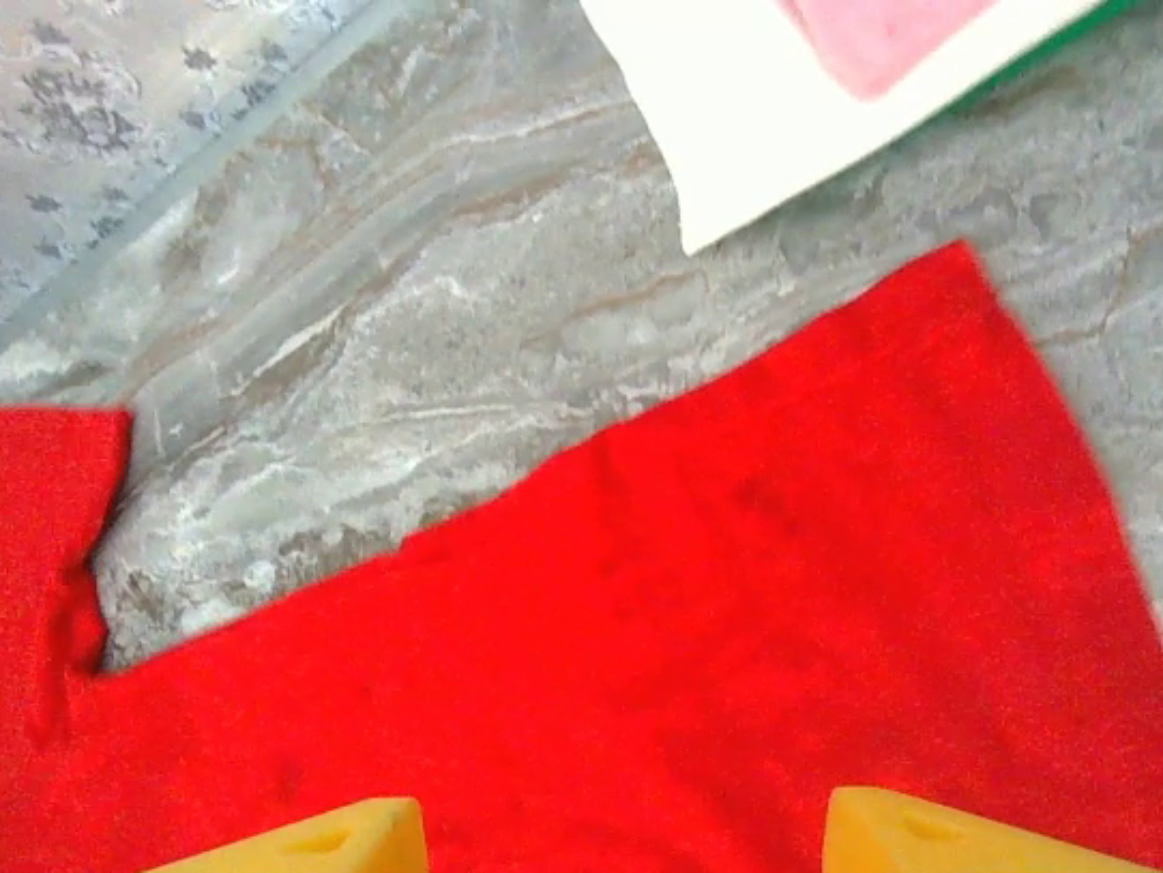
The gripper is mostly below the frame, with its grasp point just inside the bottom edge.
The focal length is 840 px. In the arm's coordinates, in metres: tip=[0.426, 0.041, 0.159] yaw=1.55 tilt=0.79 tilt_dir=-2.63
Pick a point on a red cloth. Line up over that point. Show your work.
Red cloth: at (844, 567)
Where the gripper would land: (873, 756)
Error right in the image ≈ -0.004 m
Error up in the image ≈ 0.049 m
Image right, in the arm's axes = (cos(yaw), sin(yaw)) = (cos(1.55), sin(1.55)) = (0.021, 1.000)
Image up, in the arm's axes = (-sin(yaw), cos(yaw)) = (-1.000, 0.021)
Move = error right * image right + error up * image up = -0.004 * (0.021, 1.000) + 0.049 * (-1.000, 0.021) = (-0.049, -0.003) m
Target = tip + move = (0.426, 0.041) + (-0.049, -0.003) = (0.377, 0.038) m
Distance to move = sqrt((-0.049)^2 + (-0.003)^2) = 0.049 m
Already lined up (within 0.02 m)? 0.049 >= 0.02, so no
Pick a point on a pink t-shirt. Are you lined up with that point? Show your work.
Pink t-shirt: at (867, 41)
Where the gripper would land: (873, 756)
Error right in the image ≈ 0.021 m
Error up in the image ≈ 0.173 m
Image right, in the arm's axes = (cos(yaw), sin(yaw)) = (cos(1.55), sin(1.55)) = (0.021, 1.000)
Image up, in the arm's axes = (-sin(yaw), cos(yaw)) = (-1.000, 0.021)
Move = error right * image right + error up * image up = 0.021 * (0.021, 1.000) + 0.173 * (-1.000, 0.021) = (-0.173, 0.025) m
Target = tip + move = (0.426, 0.041) + (-0.173, 0.025) = (0.253, 0.066) m
Distance to move = sqrt((-0.173)^2 + 0.025^2) = 0.175 m
Lined up (within 0.02 m)? 0.175 >= 0.02, so no
